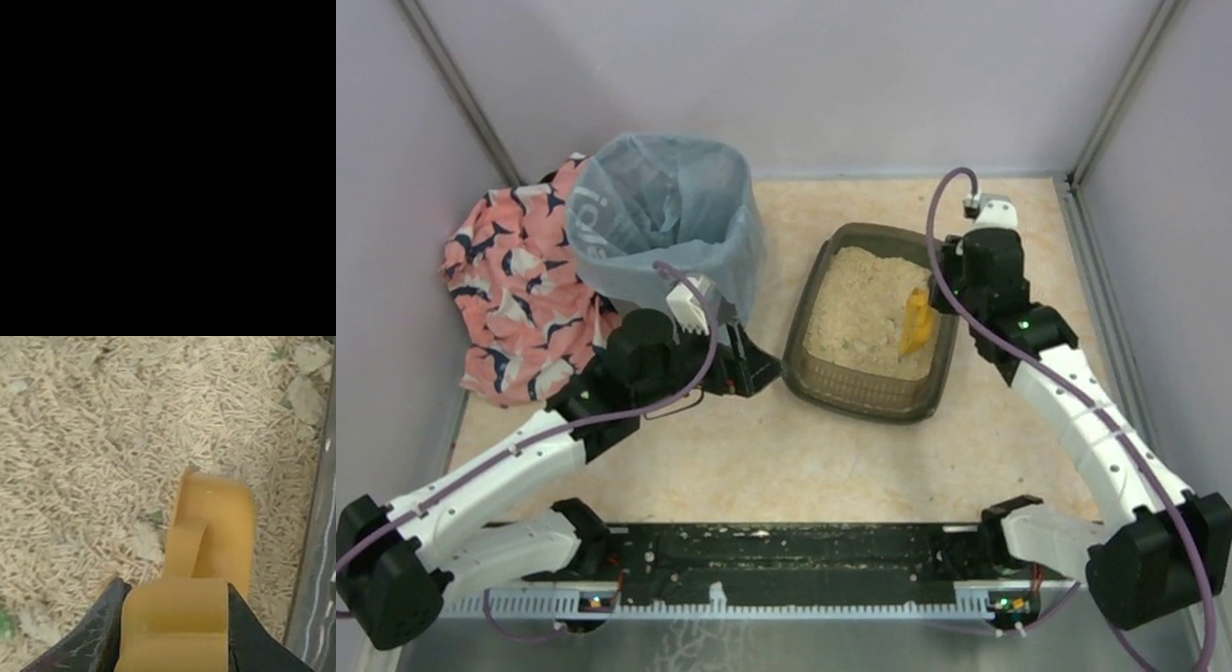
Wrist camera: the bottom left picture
- the litter at 58,412 observed depth (centimetres): 36
- the yellow scoop at 211,529–the litter at 58,412 distance (centimetres): 17
- dist pixel 264,372 to pixel 177,529 (centimetres): 16
- the yellow scoop at 211,529 z distance from camera (centimetres): 22
